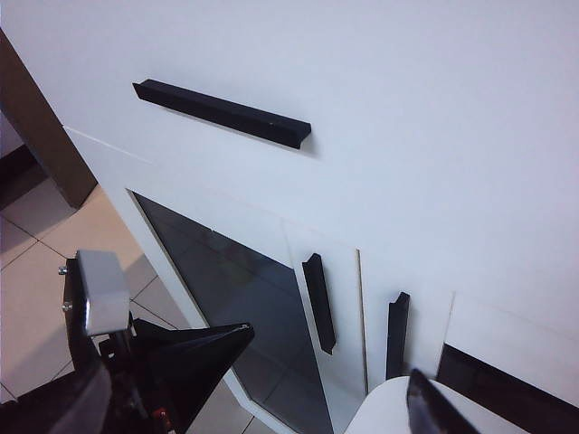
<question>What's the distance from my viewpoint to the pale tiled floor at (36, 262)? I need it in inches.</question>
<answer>57.8 in.</answer>
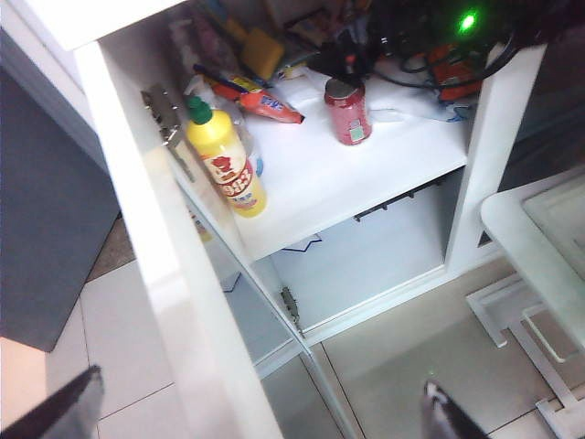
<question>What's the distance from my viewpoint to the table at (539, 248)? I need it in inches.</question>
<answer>26.7 in.</answer>
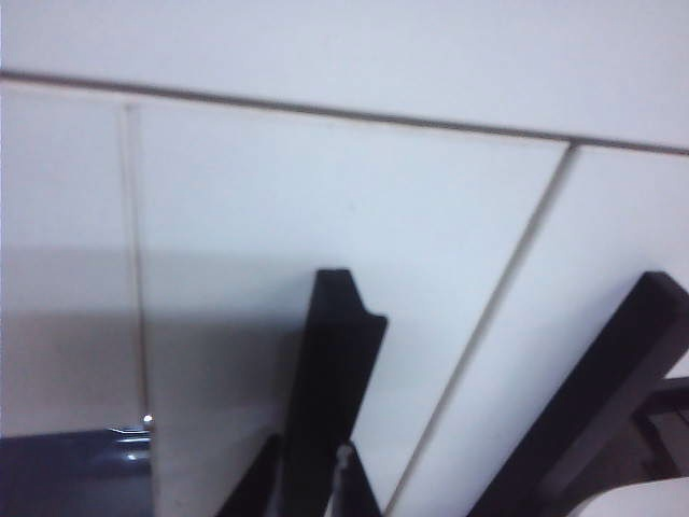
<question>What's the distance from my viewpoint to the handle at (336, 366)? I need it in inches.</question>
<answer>3.2 in.</answer>
